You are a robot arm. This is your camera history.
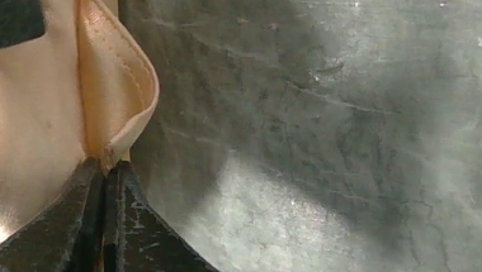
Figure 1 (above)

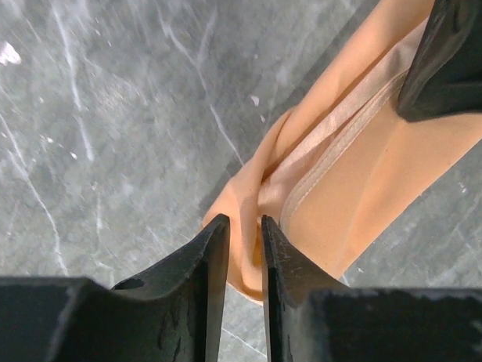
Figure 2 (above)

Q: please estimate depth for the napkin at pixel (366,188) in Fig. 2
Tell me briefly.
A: Around 175 mm.
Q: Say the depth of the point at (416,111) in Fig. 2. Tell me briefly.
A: It's roughly 152 mm from the lens.
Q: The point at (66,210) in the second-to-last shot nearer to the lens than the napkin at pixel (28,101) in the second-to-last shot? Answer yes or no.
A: yes
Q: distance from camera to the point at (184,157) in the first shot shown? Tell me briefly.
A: I'd estimate 169 mm.
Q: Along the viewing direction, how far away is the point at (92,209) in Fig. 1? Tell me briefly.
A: I'd say 103 mm.
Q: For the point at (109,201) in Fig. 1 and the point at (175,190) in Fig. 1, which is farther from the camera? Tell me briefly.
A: Farther: the point at (175,190) in Fig. 1
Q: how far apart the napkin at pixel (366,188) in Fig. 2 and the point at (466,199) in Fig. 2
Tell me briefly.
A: That's roughly 64 mm.
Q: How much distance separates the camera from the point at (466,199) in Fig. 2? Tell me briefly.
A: Close to 185 mm.
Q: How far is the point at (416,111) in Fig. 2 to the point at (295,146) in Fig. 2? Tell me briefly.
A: ~59 mm
